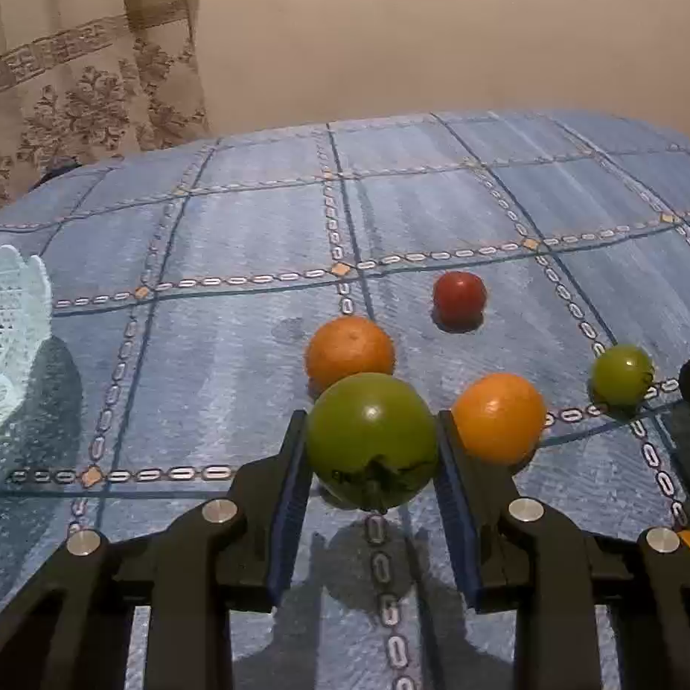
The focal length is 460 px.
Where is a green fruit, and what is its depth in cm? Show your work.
Location: (371, 438)
Edges: (328, 387), (414, 495)
Span in the image = sqrt((414 - 328)^2 + (495 - 387)^2) = 138 px
True span ≈ 3.2 cm
Distance = focal length * true span / span in the image = 460 * 3.2 / 138 = 10.7 cm
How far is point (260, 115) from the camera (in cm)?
105.4
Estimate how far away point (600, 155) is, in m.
0.39
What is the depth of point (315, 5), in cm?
89.6
